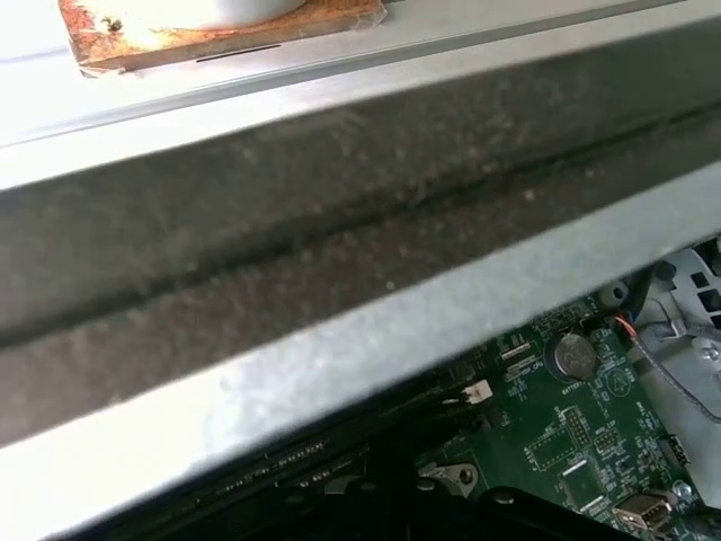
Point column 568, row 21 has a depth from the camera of 27.8 cm.
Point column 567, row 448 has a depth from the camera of 18.6 cm.
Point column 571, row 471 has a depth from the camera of 18.3 cm.
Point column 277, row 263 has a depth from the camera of 2.8 cm.
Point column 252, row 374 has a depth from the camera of 2.6 cm.
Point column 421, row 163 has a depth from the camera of 3.0 cm.
